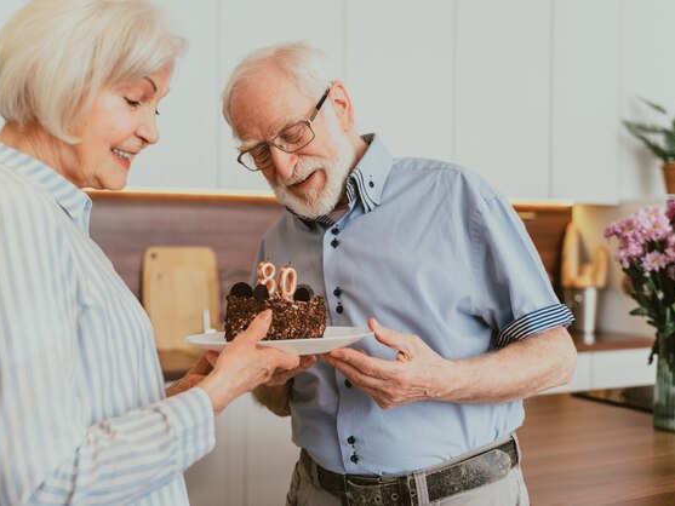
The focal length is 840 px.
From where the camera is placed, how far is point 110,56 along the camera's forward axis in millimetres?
921

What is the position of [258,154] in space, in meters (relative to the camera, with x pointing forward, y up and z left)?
(1.48, 0.17, 0.14)

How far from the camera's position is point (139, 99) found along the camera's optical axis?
995 millimetres

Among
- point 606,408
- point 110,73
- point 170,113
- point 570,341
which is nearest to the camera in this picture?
point 110,73

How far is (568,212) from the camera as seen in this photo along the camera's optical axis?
380cm

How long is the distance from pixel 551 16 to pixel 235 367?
277cm

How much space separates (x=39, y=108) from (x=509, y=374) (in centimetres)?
77

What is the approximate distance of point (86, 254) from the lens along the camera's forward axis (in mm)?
941

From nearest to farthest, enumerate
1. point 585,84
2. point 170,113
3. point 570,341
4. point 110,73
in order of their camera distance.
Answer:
point 110,73
point 570,341
point 170,113
point 585,84

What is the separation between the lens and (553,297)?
4.45 ft

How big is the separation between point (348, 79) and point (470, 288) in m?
1.71

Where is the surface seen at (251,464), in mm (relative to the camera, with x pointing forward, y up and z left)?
(1984, -499, 203)

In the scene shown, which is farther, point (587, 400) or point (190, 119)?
point (190, 119)

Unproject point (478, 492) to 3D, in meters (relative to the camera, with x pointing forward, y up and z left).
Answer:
(1.29, -0.37, -0.22)

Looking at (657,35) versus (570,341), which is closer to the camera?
(570,341)

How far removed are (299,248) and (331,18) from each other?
5.21 feet

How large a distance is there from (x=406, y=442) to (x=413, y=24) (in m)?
2.09

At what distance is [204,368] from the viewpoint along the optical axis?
1.35 metres

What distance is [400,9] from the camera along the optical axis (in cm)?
302

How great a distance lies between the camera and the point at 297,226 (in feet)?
5.05

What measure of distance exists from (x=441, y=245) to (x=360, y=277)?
145mm

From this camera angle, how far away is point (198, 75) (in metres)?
2.69

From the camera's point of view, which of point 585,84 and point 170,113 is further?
point 585,84
